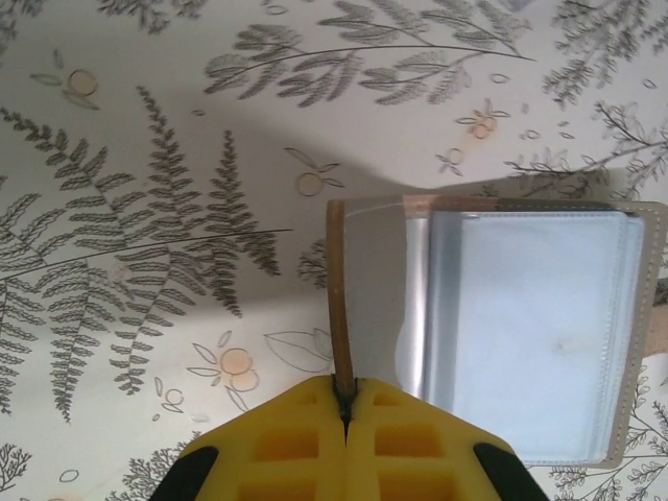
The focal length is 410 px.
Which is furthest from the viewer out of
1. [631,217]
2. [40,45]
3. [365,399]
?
[631,217]

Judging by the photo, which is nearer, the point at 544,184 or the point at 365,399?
the point at 365,399

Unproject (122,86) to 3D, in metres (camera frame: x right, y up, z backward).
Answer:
(-0.065, 0.050, -0.121)

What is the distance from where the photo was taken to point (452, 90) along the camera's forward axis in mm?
138

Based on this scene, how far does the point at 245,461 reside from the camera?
64 mm

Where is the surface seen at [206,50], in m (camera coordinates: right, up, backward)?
(-0.040, 0.061, -0.123)

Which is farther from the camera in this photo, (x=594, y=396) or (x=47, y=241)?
(x=594, y=396)

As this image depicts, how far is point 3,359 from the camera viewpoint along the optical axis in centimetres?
13.0

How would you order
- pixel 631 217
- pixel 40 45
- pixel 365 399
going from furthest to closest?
pixel 631 217, pixel 40 45, pixel 365 399

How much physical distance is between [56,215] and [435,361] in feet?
0.438

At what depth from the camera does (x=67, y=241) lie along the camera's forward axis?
126mm

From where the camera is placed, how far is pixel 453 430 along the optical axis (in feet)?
0.225

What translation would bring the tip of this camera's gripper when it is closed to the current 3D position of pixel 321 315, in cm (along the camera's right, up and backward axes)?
(-0.7, 1.1, -5.2)

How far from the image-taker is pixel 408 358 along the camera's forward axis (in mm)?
147

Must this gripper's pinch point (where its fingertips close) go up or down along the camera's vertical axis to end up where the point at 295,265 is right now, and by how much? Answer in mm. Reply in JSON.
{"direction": "up", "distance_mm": 29}

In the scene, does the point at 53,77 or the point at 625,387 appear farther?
the point at 625,387

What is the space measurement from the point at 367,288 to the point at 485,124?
0.071 meters

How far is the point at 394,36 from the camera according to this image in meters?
0.132

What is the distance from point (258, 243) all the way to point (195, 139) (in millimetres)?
38

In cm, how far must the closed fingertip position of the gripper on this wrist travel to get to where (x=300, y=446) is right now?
3.2

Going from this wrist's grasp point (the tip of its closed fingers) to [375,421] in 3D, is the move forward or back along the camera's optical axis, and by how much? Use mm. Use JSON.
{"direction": "back", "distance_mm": 23}

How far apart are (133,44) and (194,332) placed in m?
0.092

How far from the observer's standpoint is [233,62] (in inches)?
4.93

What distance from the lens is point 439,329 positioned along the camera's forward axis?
14.2cm

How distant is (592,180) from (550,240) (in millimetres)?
41

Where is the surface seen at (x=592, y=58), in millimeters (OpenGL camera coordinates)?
(92, 69, -145)

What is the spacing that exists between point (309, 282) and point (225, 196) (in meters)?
0.040
